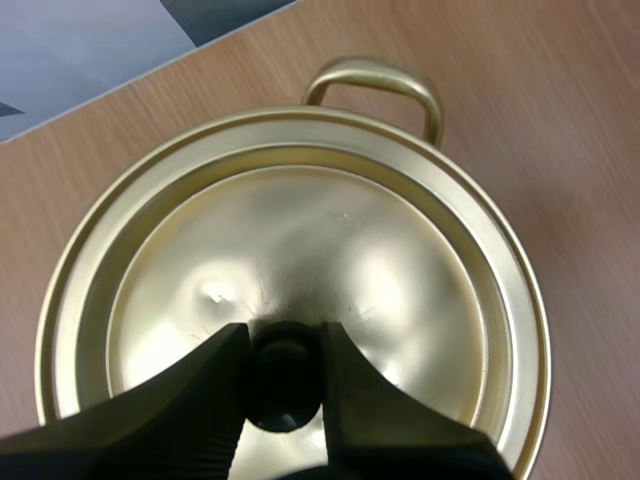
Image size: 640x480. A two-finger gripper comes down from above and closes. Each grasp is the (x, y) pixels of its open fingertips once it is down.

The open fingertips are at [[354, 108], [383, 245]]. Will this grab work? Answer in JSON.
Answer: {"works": false, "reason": "finger_hits_object"}

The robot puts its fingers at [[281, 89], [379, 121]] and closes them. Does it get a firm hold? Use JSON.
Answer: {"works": false, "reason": "finger_hits_object"}

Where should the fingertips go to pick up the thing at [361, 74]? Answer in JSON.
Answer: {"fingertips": [[278, 94], [460, 132]]}

